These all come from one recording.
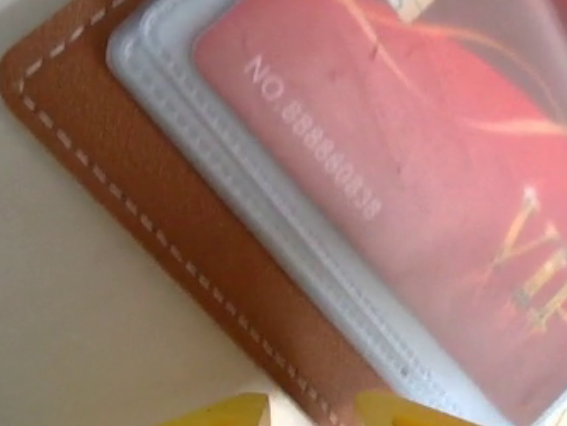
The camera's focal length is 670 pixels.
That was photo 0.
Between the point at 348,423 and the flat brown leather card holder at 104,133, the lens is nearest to the flat brown leather card holder at 104,133.
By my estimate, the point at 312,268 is 95 millimetres from the camera.
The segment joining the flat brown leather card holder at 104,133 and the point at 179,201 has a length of 13 millimetres.
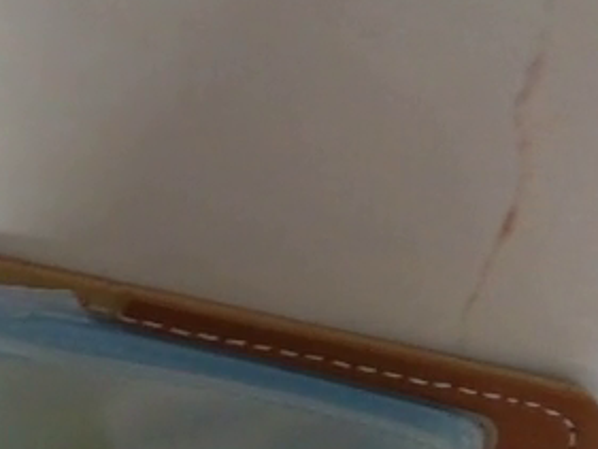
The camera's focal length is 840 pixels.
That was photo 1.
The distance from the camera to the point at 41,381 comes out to 84 millimetres.
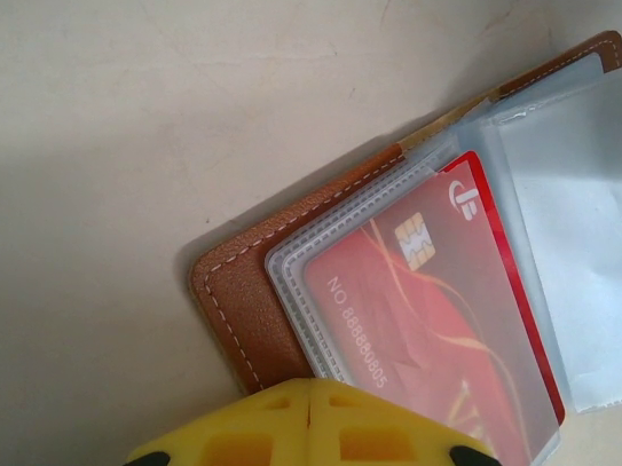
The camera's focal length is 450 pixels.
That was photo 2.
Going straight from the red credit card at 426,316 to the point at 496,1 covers 92 millimetres.
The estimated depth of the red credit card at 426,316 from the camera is 97 millimetres.
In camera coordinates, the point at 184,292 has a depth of 78 millimetres.
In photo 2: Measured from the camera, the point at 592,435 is 172 millimetres away.
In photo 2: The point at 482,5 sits 123 millimetres from the camera.
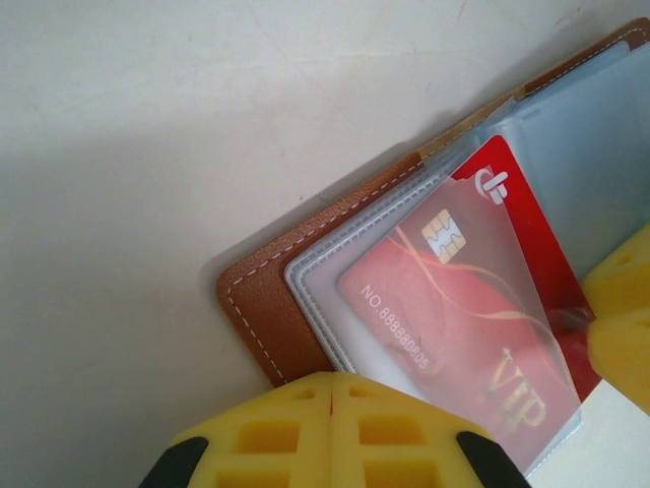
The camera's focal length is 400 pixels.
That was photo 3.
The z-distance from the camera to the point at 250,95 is 78 millimetres.
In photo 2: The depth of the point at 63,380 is 67 millimetres.
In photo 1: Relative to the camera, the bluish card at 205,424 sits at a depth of 88 millimetres.
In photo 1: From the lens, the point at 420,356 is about 92 millimetres away.
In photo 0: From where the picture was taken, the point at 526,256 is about 106 millimetres away.
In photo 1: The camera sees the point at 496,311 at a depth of 92 millimetres.
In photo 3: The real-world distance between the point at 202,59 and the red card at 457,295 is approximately 76 millimetres.
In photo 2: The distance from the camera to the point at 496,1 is 127 millimetres.
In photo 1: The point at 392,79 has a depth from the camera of 81 millimetres.
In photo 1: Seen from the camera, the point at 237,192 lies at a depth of 83 millimetres.
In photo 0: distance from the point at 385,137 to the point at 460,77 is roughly 14 millimetres
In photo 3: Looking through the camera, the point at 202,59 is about 73 millimetres away.
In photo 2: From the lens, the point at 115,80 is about 70 millimetres away.
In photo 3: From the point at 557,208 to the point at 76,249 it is 117 millimetres.
